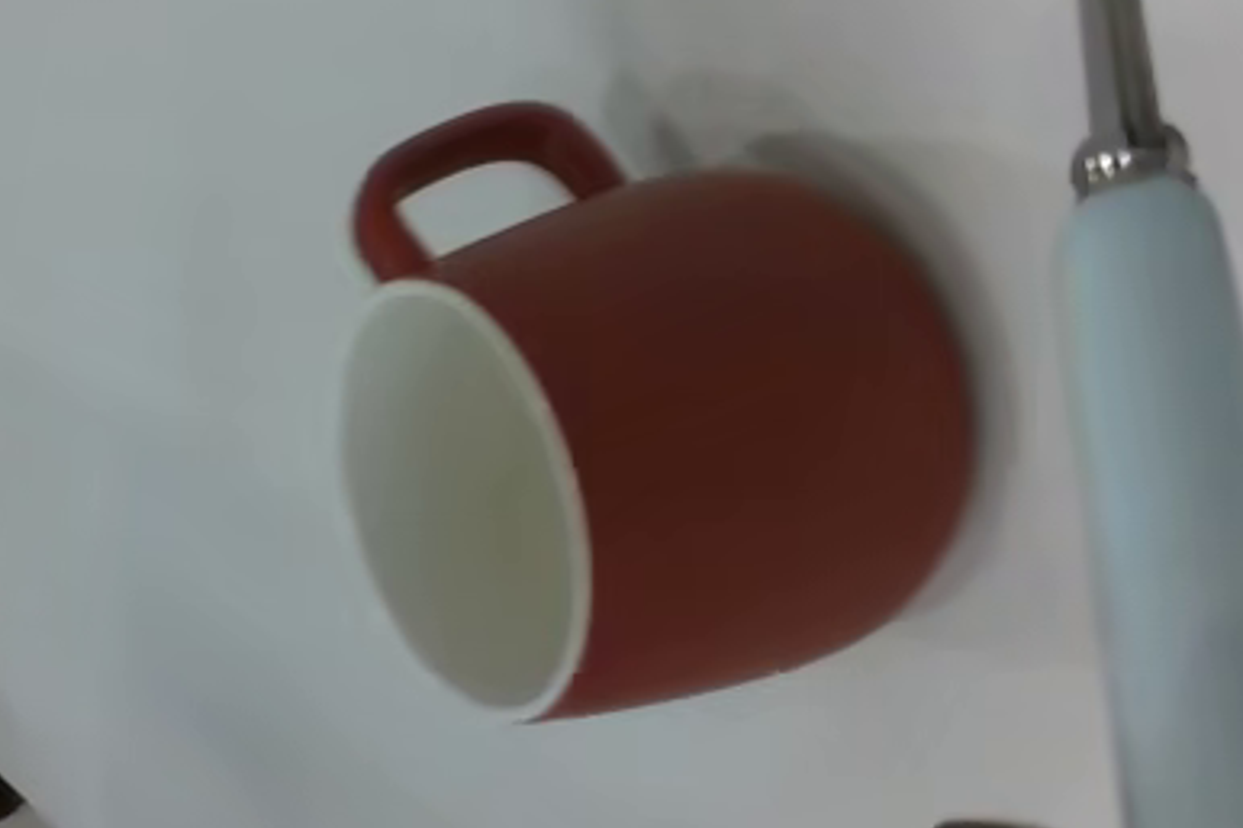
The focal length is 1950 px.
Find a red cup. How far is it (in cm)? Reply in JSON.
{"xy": [664, 423], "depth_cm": 30.5}
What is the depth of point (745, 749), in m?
0.425
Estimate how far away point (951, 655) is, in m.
0.364
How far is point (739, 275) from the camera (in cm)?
32.3
